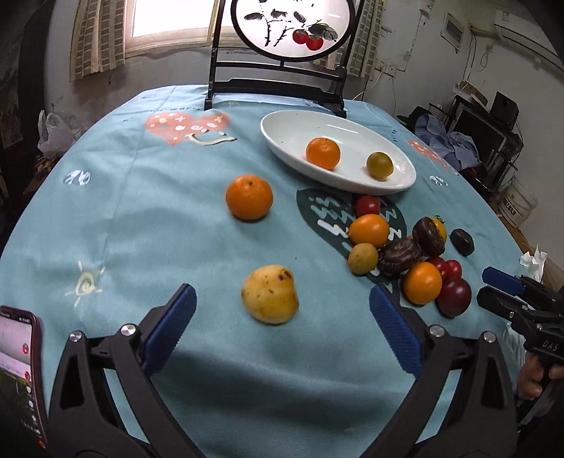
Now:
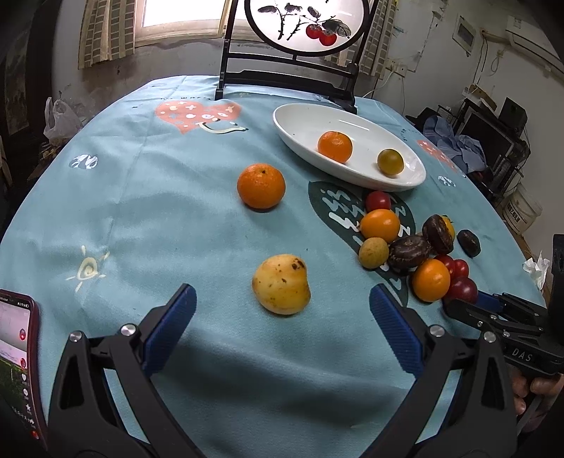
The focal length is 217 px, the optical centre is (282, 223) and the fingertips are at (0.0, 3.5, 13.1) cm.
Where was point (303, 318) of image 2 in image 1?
[293, 326]
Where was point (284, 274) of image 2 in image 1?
[271, 285]
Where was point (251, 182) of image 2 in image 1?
[238, 194]
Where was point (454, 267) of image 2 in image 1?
[446, 269]
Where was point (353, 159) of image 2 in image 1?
[342, 164]
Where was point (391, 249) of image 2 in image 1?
[380, 254]
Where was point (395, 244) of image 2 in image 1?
[385, 248]
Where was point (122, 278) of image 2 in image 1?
[118, 292]
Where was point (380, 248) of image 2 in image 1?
[369, 253]
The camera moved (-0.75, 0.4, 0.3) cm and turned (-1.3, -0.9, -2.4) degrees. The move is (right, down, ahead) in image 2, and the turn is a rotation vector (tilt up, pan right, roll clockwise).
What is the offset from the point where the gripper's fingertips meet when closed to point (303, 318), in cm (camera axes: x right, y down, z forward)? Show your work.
Match in image 1: (293, 326)
Lens distortion: too large to triangulate
Estimated depth ~ 13.9 cm
Right of the camera ~ 1.5 cm
Down from the camera ~ 6.5 cm
Offset = (right, down, depth) - fingertips = (1.5, 6.5, 13.9) - (0.0, 3.5, 13.1) = (1.5, 3.0, 0.8) cm
Between the fingers? no
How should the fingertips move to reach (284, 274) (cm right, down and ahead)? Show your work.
Match in image 1: (271, 285)
Lens distortion: small
Without the rotation = (271, 285) rotated by (1.3, 0.9, 2.4) degrees = (272, 279)
Parallax in x = 272 - 284 = -12 px
Pixels from centre = 272 - 282 = -10 px
Depth = (focal length * move right - pixels from centre * move ahead) / parallax = (217 * (-0.75) - (-10) * 0.3) / (-12) = (-162.75 - (-3)) / (-12) = -159.75 / (-12) = 13.3 cm
Right of the camera = (x - centre x) * depth / focal length = (284 - 282) * 13.3 / 217 = 0.1 cm
Down from the camera = (y - centre y) * depth / focal length = (274 - 223) * 13.3 / 217 = 3.1 cm
Offset = (right, down, depth) - fingertips = (0.1, 3.1, 13.3) - (0.0, 3.5, 13.1) = (0.1, -0.4, 0.2) cm
Between the fingers? yes
